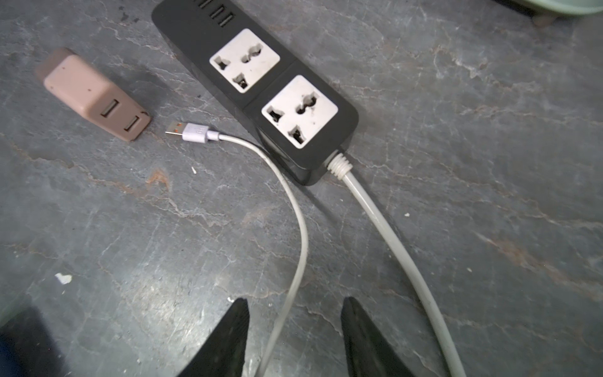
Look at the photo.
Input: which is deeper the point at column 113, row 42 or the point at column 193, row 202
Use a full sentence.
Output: Given the point at column 113, row 42 and the point at column 193, row 202, the farther one from the lens is the point at column 113, row 42.
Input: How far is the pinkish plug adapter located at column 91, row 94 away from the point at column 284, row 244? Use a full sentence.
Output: A straight line from the pinkish plug adapter located at column 91, row 94 to the point at column 284, row 244 would be 14.2 cm long.
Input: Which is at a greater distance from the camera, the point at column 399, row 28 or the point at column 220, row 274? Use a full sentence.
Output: Between the point at column 399, row 28 and the point at column 220, row 274, the greater distance from the camera belongs to the point at column 399, row 28.
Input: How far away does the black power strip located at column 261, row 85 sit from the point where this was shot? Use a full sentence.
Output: The range from the camera to the black power strip located at column 261, row 85 is 13.0 cm.
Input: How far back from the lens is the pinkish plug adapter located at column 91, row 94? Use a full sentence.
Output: The camera sees the pinkish plug adapter located at column 91, row 94 at a depth of 12.3 cm.
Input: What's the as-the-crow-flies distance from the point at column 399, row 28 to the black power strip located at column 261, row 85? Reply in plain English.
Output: Straight-line distance, the point at column 399, row 28 to the black power strip located at column 261, row 85: 13.1 cm.
